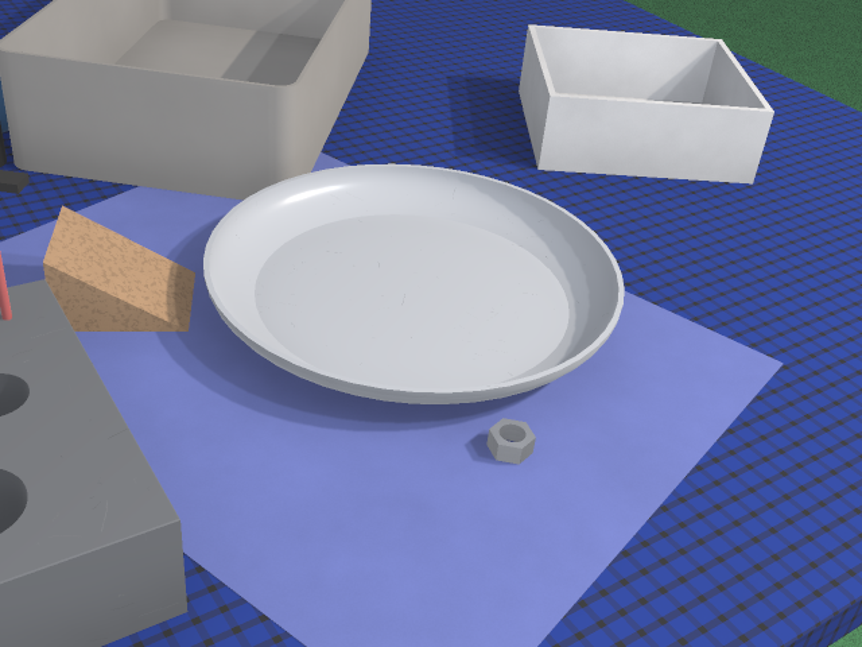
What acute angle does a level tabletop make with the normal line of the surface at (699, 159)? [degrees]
0 deg

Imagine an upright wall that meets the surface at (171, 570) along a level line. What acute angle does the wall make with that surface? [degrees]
0 deg

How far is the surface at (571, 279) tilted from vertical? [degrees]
65 deg

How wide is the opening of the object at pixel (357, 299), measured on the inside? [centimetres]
22.6 cm

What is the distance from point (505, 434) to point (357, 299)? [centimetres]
13.2 cm

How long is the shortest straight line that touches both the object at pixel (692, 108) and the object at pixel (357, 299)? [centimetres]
7.9 cm

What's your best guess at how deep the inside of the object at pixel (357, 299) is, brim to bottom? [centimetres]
2.2 cm

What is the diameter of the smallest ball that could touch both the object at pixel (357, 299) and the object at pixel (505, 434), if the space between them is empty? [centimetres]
1.0 cm

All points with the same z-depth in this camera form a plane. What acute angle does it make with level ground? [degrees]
55 deg

